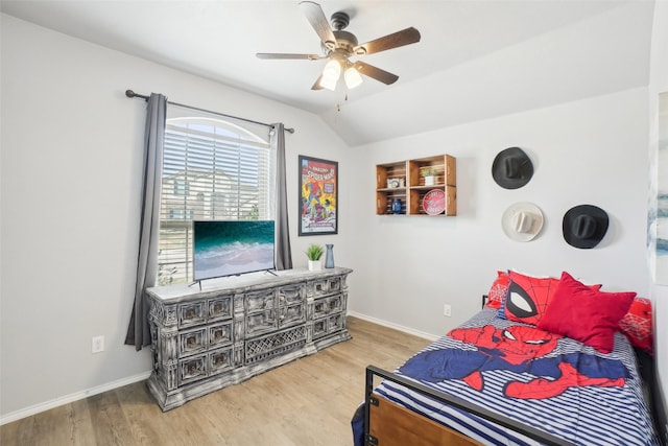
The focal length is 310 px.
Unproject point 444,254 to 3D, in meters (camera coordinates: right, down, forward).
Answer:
(1.24, 0.35, 3.42)

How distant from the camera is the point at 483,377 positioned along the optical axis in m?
1.54

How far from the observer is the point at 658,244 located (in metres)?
1.11

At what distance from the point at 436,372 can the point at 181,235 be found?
7.96 feet

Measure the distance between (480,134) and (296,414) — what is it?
9.98 feet

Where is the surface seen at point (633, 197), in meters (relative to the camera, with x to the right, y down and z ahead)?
(2.30, -0.19, 2.35)

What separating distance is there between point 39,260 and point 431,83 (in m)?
3.50

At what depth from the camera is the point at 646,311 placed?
6.85 feet

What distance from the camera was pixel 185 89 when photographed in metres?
2.83

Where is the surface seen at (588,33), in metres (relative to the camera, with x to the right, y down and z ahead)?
(1.74, -1.29, 2.09)

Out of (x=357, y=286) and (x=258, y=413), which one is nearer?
(x=258, y=413)

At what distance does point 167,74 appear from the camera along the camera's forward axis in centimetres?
272

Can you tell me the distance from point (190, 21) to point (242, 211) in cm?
173

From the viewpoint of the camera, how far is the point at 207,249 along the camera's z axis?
2.62 metres

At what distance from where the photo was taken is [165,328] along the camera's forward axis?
223 centimetres

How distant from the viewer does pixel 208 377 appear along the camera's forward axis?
2.42 metres

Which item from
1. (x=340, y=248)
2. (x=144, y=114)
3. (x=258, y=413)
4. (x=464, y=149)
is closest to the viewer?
(x=258, y=413)

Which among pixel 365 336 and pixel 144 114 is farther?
pixel 365 336

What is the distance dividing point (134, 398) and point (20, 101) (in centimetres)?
227

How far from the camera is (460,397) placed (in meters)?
1.38

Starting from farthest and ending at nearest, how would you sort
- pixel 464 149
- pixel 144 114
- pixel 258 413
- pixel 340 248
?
pixel 340 248, pixel 464 149, pixel 144 114, pixel 258 413

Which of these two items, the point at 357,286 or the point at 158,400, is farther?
the point at 357,286

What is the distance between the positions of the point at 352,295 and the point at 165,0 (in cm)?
369
